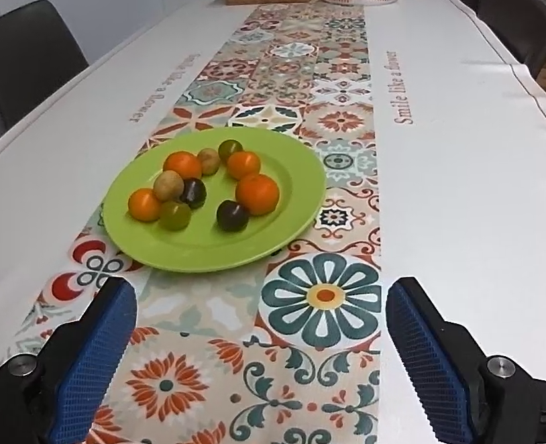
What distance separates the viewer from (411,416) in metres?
0.235

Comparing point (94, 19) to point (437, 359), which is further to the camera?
point (94, 19)

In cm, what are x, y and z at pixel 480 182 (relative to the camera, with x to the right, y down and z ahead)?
(21.9, -3.6, 39.6)

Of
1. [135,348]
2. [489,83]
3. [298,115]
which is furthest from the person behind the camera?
[489,83]

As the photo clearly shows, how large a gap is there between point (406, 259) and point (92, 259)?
28.1 cm

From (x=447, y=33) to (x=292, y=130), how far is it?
51.6cm

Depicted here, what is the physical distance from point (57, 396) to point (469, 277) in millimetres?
315

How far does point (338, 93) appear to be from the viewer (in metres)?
0.570

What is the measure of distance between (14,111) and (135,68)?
1.728 ft

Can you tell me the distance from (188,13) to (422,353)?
1173 millimetres

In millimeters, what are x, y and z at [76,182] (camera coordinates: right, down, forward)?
(-237, -43, 460)

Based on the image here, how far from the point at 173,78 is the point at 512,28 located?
694 mm

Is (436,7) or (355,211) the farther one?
(436,7)

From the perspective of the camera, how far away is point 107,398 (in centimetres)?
25.7

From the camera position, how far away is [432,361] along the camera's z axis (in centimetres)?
8.8

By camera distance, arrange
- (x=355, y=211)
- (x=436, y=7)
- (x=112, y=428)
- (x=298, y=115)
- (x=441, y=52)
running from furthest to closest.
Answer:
(x=436, y=7) > (x=441, y=52) > (x=298, y=115) > (x=355, y=211) > (x=112, y=428)

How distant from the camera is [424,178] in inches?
16.16

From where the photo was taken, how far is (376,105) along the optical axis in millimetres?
536

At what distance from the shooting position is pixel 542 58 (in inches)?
22.61

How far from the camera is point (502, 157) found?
0.425 metres

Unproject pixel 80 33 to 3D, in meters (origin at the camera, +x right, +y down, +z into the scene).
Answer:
(-0.746, -0.708, 1.346)

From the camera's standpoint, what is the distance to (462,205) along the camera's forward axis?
1.228 feet

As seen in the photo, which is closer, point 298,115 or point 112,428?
point 112,428
